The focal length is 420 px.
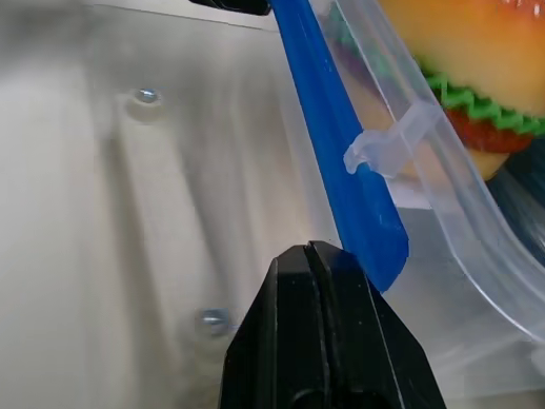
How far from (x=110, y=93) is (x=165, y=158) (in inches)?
1.98

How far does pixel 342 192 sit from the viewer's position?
10.2cm

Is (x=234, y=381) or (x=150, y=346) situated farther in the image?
(x=150, y=346)

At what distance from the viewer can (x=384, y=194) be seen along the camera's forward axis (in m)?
0.095

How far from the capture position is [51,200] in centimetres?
15.8

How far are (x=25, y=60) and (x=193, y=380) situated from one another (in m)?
0.176

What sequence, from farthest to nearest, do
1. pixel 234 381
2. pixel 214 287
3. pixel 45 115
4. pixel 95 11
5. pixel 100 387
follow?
pixel 95 11
pixel 45 115
pixel 214 287
pixel 100 387
pixel 234 381

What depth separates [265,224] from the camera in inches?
6.99

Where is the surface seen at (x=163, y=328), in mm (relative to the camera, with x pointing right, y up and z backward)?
(-35, -40, -135)

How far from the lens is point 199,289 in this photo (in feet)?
0.480

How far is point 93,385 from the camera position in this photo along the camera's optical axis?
12.0cm

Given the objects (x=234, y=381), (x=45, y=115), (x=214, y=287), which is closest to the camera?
(x=234, y=381)

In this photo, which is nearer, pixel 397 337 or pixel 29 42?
pixel 397 337

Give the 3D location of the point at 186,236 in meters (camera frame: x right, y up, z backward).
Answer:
(-0.033, -0.012, -0.161)

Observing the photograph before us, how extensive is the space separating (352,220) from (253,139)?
0.126 m

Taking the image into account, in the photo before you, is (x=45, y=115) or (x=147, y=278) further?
(x=45, y=115)

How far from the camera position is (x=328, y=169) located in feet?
0.354

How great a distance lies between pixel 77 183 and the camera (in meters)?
0.166

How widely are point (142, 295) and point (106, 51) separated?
5.97 inches

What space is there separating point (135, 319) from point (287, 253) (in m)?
0.071

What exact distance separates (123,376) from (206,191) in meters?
0.082

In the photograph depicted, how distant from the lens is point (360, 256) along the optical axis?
0.094 meters

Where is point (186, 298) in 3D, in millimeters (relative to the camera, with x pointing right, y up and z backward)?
(-29, -32, -143)
